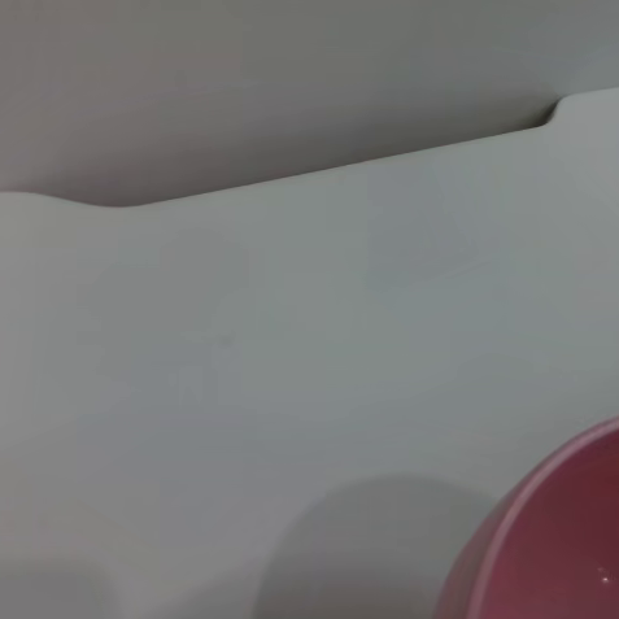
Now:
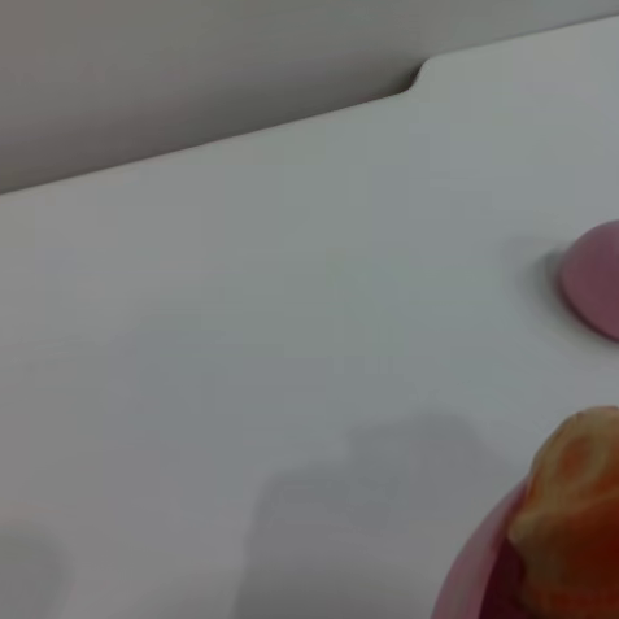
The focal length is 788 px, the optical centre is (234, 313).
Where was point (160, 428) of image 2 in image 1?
[335, 399]
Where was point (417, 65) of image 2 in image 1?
[552, 103]
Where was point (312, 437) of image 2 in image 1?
[470, 420]
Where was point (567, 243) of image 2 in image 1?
out of view
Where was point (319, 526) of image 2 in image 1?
[480, 495]
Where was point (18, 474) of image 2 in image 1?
[220, 423]
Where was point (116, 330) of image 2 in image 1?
[293, 314]
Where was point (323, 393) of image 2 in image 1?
[478, 383]
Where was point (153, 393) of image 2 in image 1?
[328, 369]
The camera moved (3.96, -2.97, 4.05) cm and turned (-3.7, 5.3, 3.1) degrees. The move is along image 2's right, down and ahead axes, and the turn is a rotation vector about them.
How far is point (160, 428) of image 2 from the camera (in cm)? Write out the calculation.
In image 1: (335, 399)
Lens distortion: small
Corrected for the turn = (335, 399) rotated by (3.7, -5.3, -3.1) degrees = (264, 344)
Parallax in x = 264 - 160 = 104 px
Pixels from centre = 264 - 234 = 30 px
Depth = (focal length · move right - pixels from centre · move ahead) / parallax = (788 · 3.96 - 30 · 4.05) / 104 = (3120.48 - 121.5) / 104 = 2998.98 / 104 = 28.8 cm
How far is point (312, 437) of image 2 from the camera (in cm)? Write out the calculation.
In image 1: (470, 420)
Lens distortion: small
Corrected for the turn = (470, 420) rotated by (3.7, -5.3, -3.1) degrees = (395, 356)
Parallax in x = 395 - 312 = 83 px
Pixels from centre = 395 - 234 = 161 px
Depth = (focal length · move right - pixels from centre · move ahead) / parallax = (788 · 3.96 - 161 · 4.05) / 83 = (3120.48 - 652.05) / 83 = 2468.43 / 83 = 29.7 cm
